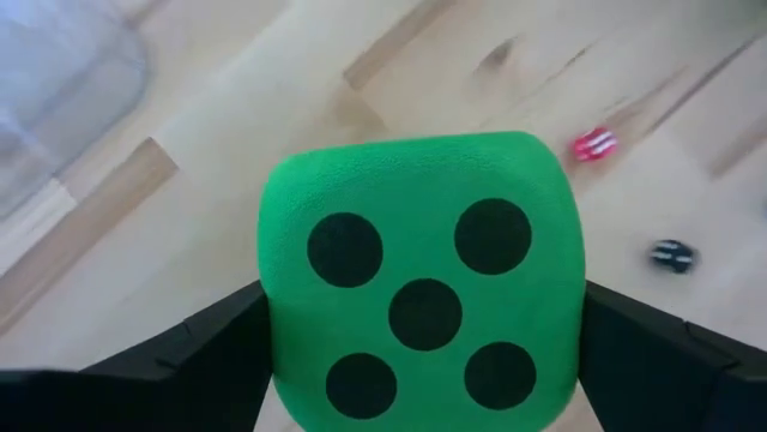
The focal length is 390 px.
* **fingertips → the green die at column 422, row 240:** 3 cm
